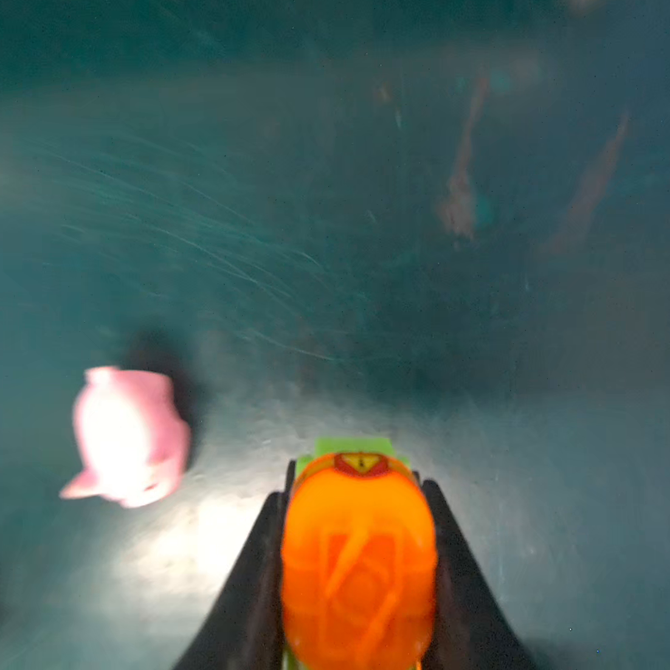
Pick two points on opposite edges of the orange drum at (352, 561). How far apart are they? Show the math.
Physical size ≈ 2.5 cm
Edge pixels: (283, 561), (436, 561)
Size in the image = 436 − 283 = 153 px
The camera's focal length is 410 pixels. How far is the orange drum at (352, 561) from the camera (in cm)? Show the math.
Distance = focal length × physical size / size in the image = 410 × 2.5 / 153 = 6.7 cm
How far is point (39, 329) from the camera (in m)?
0.169
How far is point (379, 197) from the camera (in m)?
0.157
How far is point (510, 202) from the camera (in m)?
0.152
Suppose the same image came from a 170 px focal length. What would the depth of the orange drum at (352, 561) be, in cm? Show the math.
Distance = focal length × physical size / size in the image = 170 × 2.5 / 153 = 2.8 cm
